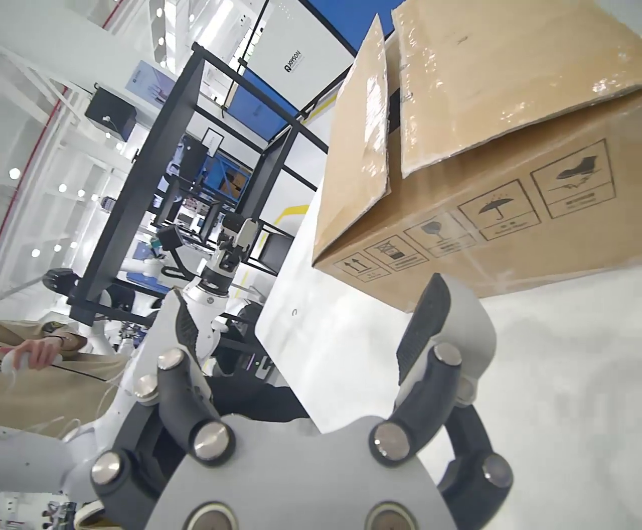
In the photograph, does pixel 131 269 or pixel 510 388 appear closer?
pixel 510 388

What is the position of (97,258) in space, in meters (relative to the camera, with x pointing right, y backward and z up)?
(-0.545, -0.618, 0.038)

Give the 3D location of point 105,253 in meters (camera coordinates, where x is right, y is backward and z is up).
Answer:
(-0.537, -0.635, 0.053)

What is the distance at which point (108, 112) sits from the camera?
2866 millimetres

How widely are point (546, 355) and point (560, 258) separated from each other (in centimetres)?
8.5

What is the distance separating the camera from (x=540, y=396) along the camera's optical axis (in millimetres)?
194

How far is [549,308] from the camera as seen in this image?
0.207 metres

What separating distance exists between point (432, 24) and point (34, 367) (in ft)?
3.602

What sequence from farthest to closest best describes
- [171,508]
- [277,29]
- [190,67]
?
[277,29]
[190,67]
[171,508]

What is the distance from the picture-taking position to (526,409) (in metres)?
0.199

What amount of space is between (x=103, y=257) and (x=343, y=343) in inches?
25.65

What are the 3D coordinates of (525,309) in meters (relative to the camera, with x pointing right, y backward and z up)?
(0.208, -0.222, -0.035)

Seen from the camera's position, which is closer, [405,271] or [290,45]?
[405,271]

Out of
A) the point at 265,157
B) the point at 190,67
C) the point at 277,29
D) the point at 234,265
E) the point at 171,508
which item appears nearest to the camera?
the point at 171,508

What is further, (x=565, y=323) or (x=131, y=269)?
(x=131, y=269)

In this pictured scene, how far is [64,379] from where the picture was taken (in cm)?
67.0

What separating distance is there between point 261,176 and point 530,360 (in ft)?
3.159

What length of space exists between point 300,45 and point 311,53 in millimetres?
136

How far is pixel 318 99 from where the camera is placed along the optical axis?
2.955 m

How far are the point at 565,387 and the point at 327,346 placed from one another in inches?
12.18

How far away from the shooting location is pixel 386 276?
0.796 feet

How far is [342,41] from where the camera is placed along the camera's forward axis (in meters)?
2.158

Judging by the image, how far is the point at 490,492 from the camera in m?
0.061
